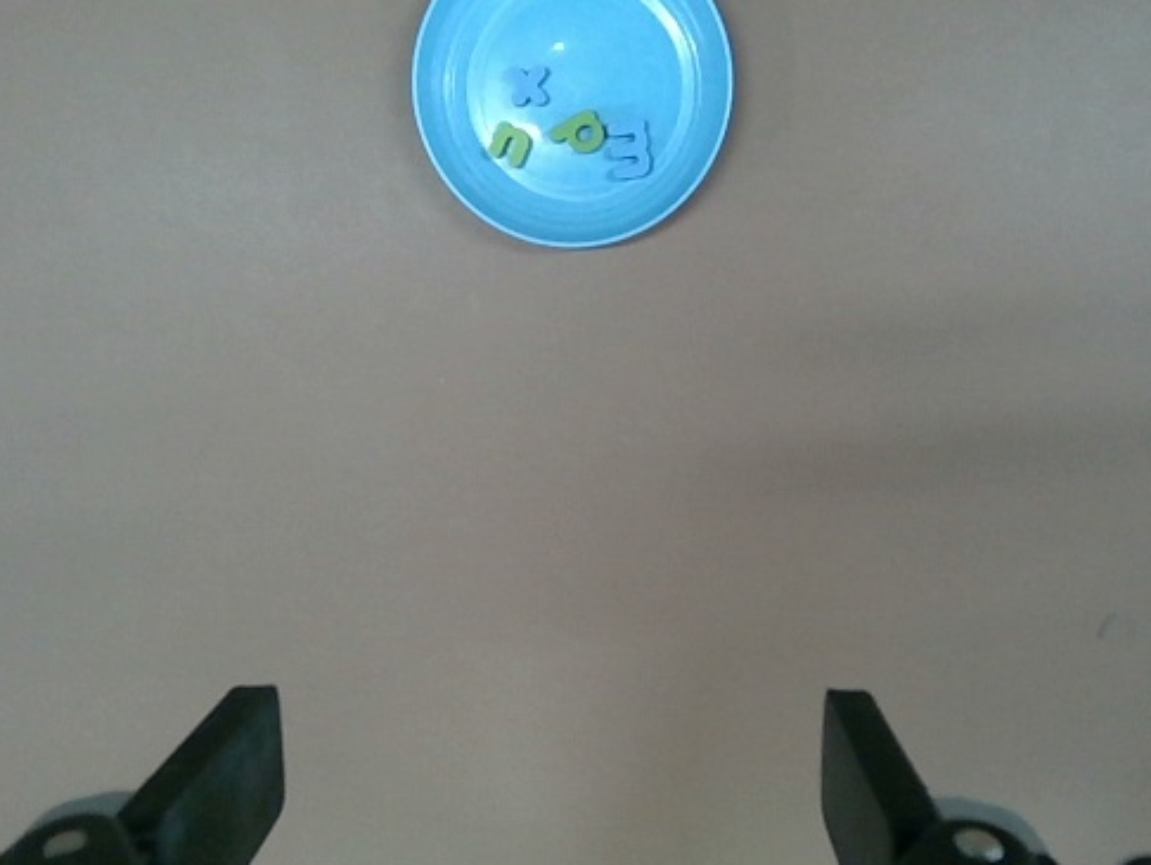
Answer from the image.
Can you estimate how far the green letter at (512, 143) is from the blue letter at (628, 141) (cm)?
7.5 cm

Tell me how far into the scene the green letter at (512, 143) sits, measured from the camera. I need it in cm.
59.1 cm

